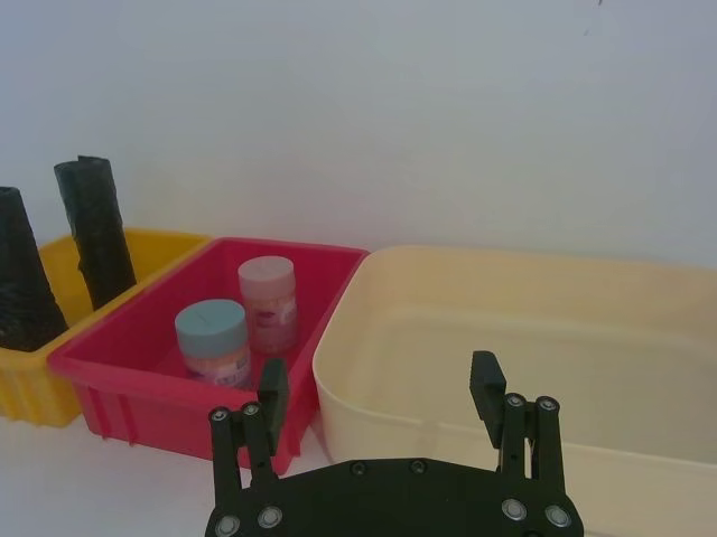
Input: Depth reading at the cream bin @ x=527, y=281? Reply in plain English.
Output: It's about 44.8 centimeters away.
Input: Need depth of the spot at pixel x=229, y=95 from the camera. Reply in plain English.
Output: Approximately 49.9 centimeters.
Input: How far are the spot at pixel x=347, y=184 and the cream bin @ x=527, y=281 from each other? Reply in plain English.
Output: It's about 22.5 centimeters.
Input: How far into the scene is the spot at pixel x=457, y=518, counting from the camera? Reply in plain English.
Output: It's about 10.1 centimeters away.
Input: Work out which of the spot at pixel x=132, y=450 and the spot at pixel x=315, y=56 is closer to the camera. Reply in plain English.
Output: The spot at pixel x=132, y=450 is closest.
